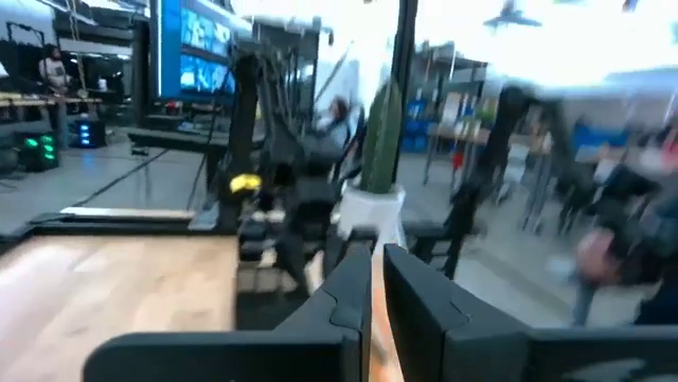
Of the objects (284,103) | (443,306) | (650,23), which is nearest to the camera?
(443,306)

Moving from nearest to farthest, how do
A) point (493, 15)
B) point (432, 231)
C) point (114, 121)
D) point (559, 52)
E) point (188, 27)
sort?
1. point (432, 231)
2. point (188, 27)
3. point (559, 52)
4. point (493, 15)
5. point (114, 121)

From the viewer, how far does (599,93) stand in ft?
11.45

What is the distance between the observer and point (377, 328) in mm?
487

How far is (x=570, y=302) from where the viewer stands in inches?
93.47

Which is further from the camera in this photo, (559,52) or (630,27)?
(559,52)

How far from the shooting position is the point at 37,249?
59.7 cm

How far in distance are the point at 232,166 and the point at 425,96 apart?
15.175 ft

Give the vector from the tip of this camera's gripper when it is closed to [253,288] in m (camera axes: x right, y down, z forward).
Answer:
(-0.142, 0.121, 0.404)

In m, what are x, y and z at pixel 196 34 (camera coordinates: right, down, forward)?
(-0.537, -0.590, 1.257)

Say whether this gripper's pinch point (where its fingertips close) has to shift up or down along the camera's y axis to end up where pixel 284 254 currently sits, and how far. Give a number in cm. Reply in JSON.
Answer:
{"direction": "down", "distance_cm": 5.4}

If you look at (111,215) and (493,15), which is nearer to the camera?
(111,215)

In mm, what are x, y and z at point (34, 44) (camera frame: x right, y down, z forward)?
(-3723, -1818, 4115)

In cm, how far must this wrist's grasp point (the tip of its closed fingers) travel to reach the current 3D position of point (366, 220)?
58.7

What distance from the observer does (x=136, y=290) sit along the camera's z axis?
514 mm

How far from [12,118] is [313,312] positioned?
17.986ft

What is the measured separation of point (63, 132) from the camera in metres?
4.62

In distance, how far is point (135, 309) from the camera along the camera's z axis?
0.47 meters

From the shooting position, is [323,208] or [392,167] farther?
[392,167]

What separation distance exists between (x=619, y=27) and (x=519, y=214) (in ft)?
7.57

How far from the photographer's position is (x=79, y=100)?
4.63m

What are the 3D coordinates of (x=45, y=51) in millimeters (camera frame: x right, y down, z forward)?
(-3694, -1775, 4224)

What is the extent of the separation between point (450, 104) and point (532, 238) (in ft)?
6.92

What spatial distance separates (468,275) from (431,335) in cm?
284.0

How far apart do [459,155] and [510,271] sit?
242.5 centimetres

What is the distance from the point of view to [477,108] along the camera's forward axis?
4.67 m

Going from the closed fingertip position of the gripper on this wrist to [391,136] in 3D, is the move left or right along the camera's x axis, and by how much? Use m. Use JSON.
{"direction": "right", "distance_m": 0.091}
